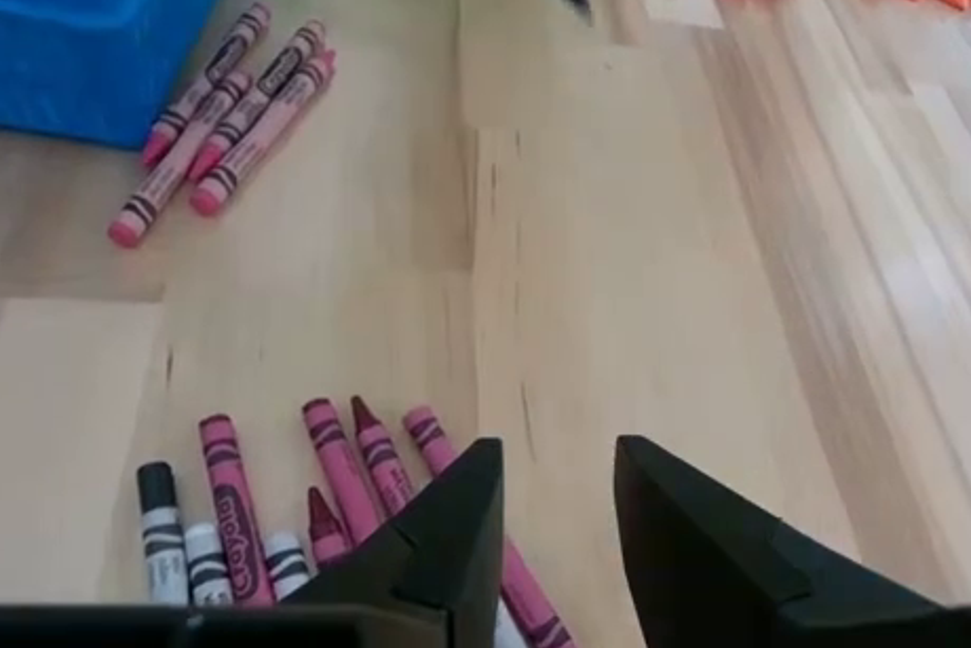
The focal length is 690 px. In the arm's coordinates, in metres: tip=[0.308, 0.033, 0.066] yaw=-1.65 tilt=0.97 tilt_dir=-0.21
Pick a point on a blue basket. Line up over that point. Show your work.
Blue basket: at (49, 55)
Where the gripper would land: (485, 589)
Gap right in the image ≈ -0.133 m
Gap up in the image ≈ 0.126 m
Image right, in the arm's axes = (cos(yaw), sin(yaw)) = (cos(-1.65), sin(-1.65)) = (-0.079, -0.997)
Image up, in the arm's axes = (-sin(yaw), cos(yaw)) = (0.997, -0.079)
Move = gap right · image right + gap up · image up = -0.133 · (-0.079, -0.997) + 0.126 · (0.997, -0.079) = (0.136, 0.123) m
Target = tip + move = (0.308, 0.033) + (0.136, 0.123) = (0.444, 0.156) m
Length of the move = √(0.136² + 0.123²) = 0.183 m
Lined up to begin with (within 0.02 m)? 0.183 ≥ 0.02, so no
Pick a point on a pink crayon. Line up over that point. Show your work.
Pink crayon: at (302, 89)
Where the gripper would land: (485, 589)
Gap right in the image ≈ -0.073 m
Gap up in the image ≈ 0.169 m
Image right, in the arm's axes = (cos(yaw), sin(yaw)) = (cos(-1.65), sin(-1.65)) = (-0.079, -0.997)
Image up, in the arm's axes = (-sin(yaw), cos(yaw)) = (0.997, -0.079)
Move = gap right · image right + gap up · image up = -0.073 · (-0.079, -0.997) + 0.169 · (0.997, -0.079) = (0.174, 0.059) m
Target = tip + move = (0.308, 0.033) + (0.174, 0.059) = (0.482, 0.092) m
Length of the move = √(0.174² + 0.059²) = 0.184 m
Lined up to begin with (within 0.02 m)? 0.184 ≥ 0.02, so no
